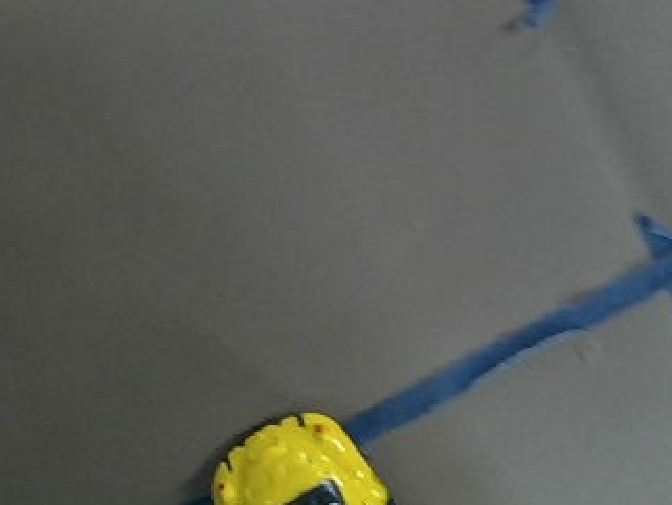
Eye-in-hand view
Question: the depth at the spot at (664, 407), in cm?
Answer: About 29.8 cm.

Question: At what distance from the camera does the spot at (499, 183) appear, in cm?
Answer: About 28.9 cm.

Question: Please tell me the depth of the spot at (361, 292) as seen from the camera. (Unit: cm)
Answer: About 28.8 cm.

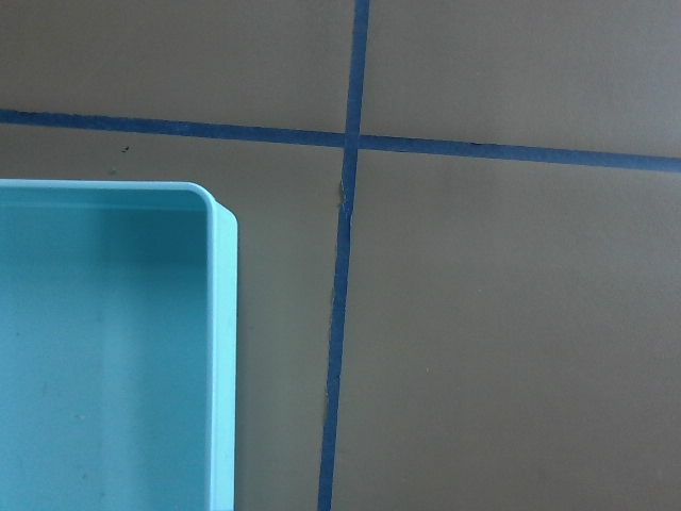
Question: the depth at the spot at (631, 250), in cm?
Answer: About 36.1 cm.

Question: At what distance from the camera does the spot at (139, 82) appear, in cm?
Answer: About 35.3 cm.

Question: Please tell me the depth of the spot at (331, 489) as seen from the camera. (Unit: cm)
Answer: About 36.7 cm.

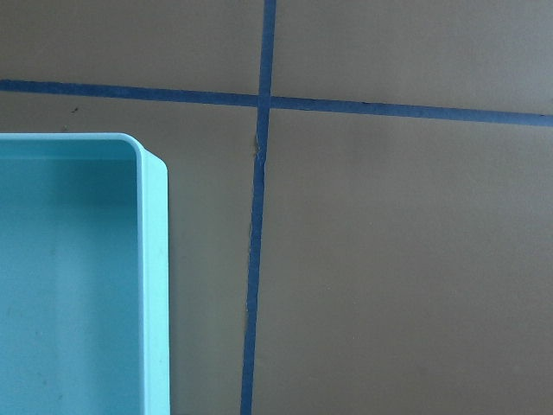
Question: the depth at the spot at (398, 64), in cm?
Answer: About 35.1 cm.

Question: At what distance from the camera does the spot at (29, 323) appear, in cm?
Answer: About 35.0 cm.

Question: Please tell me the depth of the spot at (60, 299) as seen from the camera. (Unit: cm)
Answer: About 35.0 cm.

